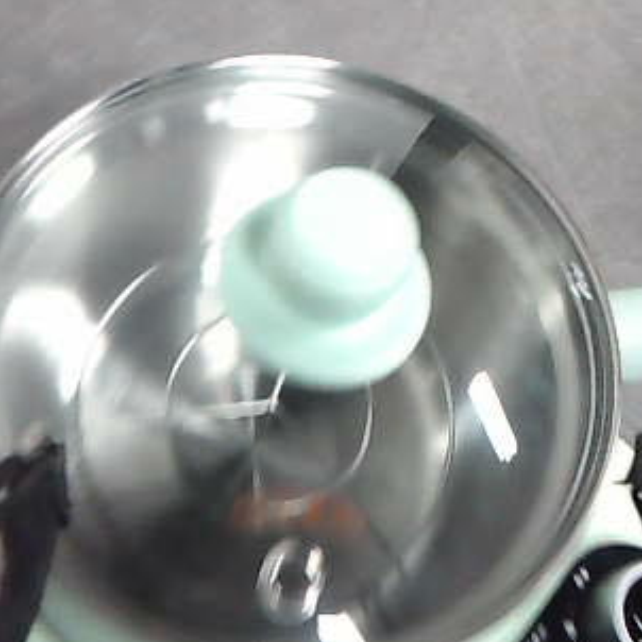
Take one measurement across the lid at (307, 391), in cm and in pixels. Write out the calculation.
Real span ≈ 15.2 cm
Endpoints: (128, 87), (455, 640)
Span in the image = √((455 - 128)² + (640 - 87)²) = 642 px
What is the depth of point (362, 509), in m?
0.230
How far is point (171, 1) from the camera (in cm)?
46.6
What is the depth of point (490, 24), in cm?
50.9
